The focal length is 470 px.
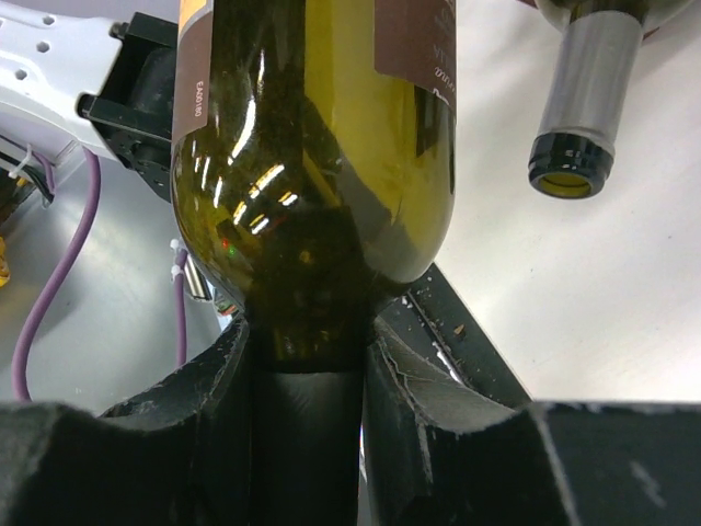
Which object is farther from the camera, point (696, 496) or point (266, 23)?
point (266, 23)

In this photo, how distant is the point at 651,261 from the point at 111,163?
504 mm

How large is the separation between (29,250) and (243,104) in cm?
55.5

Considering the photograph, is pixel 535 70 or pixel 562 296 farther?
pixel 535 70

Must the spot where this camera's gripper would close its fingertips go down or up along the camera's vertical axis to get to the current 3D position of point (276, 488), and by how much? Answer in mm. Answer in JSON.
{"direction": "down", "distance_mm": 36}

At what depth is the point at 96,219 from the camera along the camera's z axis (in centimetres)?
47.9

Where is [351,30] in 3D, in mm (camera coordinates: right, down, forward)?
(0, -48, 99)

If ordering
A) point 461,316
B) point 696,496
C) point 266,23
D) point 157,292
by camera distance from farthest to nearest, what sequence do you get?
point 157,292 → point 461,316 → point 266,23 → point 696,496

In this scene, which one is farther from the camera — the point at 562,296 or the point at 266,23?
the point at 562,296

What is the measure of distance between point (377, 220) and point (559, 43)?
268 millimetres

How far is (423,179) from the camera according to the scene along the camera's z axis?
0.355 ft

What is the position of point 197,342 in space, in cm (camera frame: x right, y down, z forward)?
(-11.7, 6.0, 35.3)

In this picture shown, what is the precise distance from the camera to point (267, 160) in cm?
9.9

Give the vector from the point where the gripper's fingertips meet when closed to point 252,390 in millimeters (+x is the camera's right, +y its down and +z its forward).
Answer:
(-11, 14, -35)

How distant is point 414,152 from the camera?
106mm

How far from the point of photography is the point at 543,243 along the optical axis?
0.27 m

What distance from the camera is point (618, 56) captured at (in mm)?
193

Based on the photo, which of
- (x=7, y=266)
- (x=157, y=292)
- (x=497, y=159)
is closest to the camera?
(x=497, y=159)

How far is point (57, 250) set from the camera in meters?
0.50

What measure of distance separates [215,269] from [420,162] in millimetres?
54

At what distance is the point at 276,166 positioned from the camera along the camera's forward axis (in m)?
0.10

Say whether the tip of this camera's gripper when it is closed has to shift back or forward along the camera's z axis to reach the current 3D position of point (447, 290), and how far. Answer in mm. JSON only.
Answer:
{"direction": "forward", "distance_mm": 132}

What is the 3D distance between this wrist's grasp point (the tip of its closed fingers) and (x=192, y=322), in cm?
24.3

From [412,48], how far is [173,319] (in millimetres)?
324

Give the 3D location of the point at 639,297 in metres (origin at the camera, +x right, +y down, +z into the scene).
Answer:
(0.137, 0.016, 0.236)

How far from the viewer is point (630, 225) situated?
249 millimetres

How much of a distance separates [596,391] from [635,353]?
0.03m
